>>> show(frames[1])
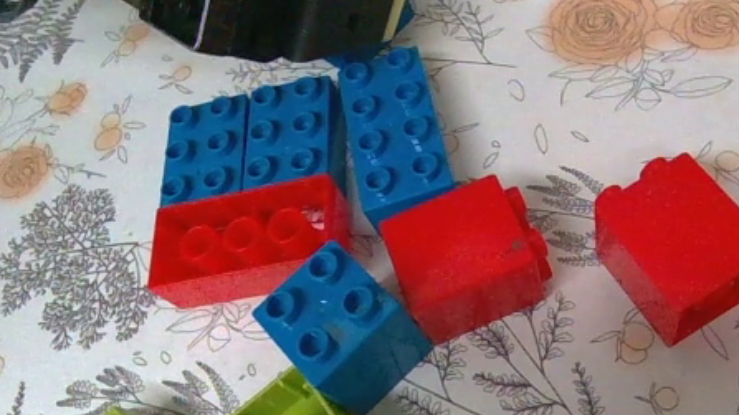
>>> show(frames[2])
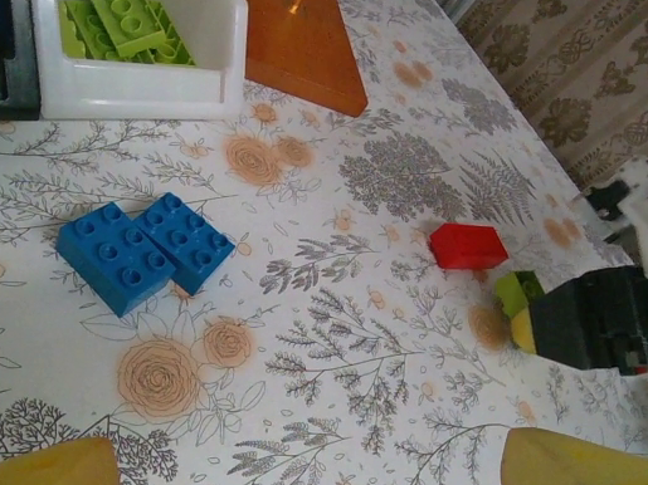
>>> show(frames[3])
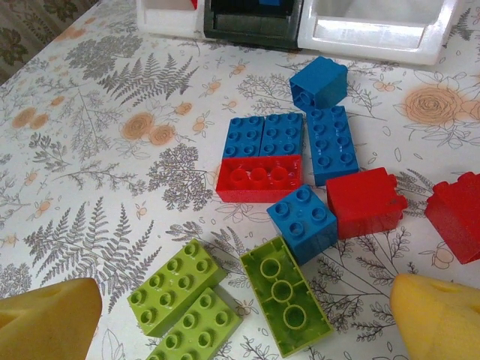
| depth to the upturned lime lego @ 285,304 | 6.9 inches |
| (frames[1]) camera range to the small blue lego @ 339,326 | 6.9 inches |
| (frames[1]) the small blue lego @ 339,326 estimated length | 1.9 inches |
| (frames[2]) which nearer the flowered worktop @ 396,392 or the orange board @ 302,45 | the flowered worktop |
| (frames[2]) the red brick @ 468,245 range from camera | 15.2 inches |
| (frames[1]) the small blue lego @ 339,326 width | 1.2 inches |
